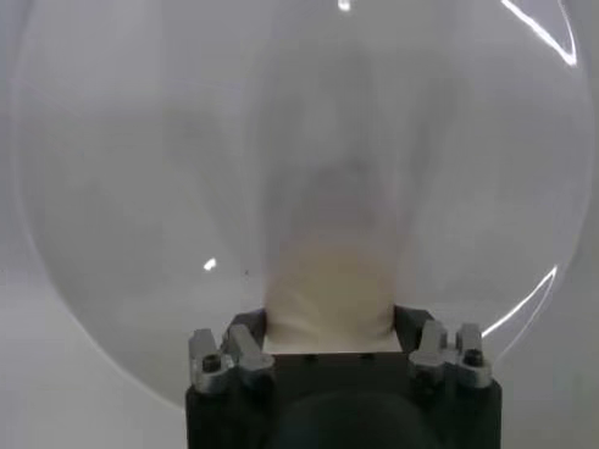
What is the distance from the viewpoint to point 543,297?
10.11 inches

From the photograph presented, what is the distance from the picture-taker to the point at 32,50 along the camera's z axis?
0.658 feet

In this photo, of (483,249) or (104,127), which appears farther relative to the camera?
(483,249)

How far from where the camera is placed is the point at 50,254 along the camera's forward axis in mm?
207

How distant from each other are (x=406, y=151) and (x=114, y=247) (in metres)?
0.18

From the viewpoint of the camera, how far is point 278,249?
23.9 cm

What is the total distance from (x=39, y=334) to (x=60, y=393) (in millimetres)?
37

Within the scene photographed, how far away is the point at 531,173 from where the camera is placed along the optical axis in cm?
24.5

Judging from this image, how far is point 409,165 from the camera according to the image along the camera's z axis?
244mm

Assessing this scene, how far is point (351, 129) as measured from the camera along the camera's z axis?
239 mm

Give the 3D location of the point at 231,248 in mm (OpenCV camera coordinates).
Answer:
(-40, 14, 237)

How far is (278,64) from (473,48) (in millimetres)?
118

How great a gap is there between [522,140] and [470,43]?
68 mm

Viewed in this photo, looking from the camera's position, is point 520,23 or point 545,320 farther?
point 545,320

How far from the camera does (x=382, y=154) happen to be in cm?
24.2

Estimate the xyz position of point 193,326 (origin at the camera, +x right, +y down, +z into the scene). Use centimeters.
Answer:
(-6.1, 5.9, 23.5)

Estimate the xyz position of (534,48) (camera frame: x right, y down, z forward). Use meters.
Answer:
(0.141, -0.105, 0.233)

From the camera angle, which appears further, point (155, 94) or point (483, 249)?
point (483, 249)

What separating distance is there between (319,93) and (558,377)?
25.2cm

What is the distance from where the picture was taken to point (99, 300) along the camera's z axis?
0.707 ft

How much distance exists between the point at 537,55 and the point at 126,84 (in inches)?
9.30
